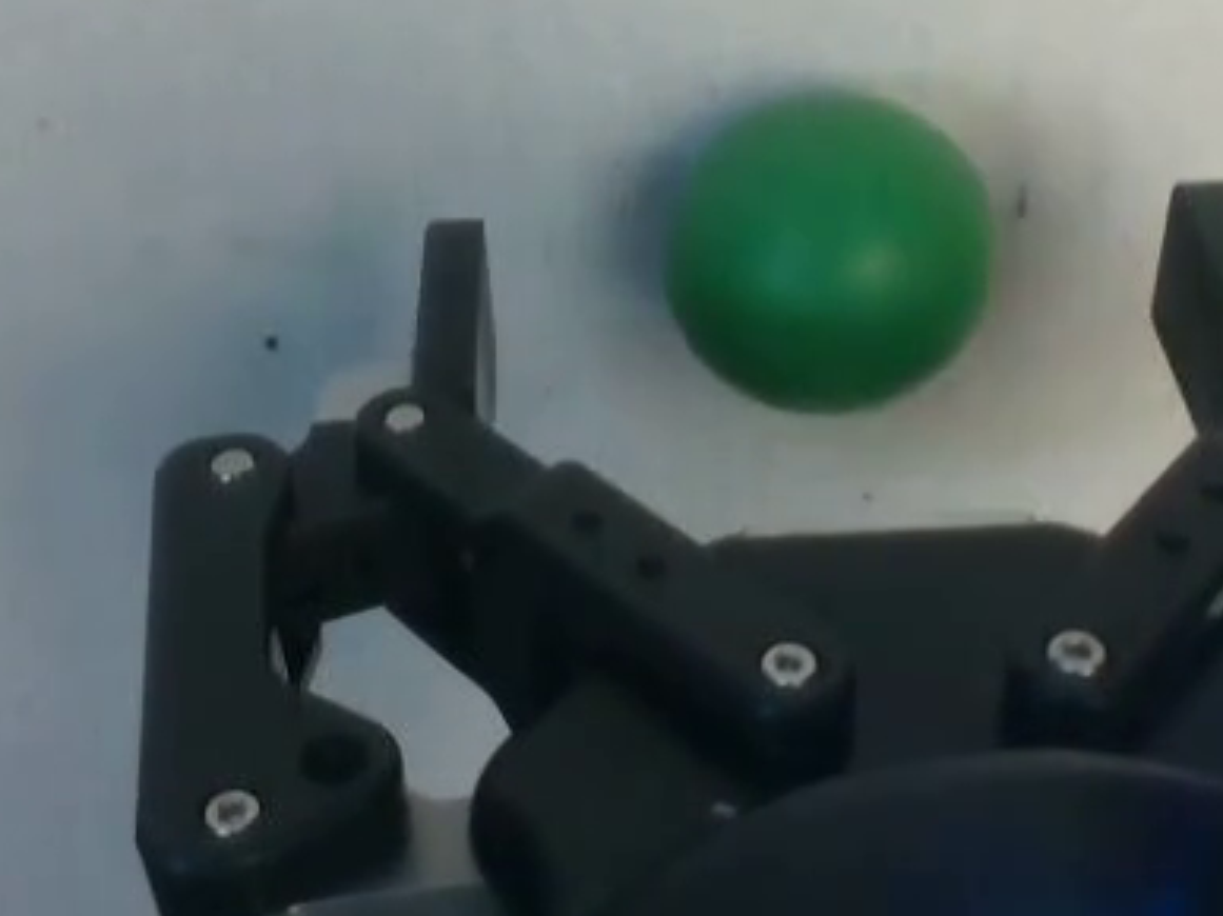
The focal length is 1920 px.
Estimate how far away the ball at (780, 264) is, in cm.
25.0
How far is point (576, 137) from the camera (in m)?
0.271
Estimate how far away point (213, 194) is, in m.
0.277
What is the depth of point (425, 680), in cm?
33.5
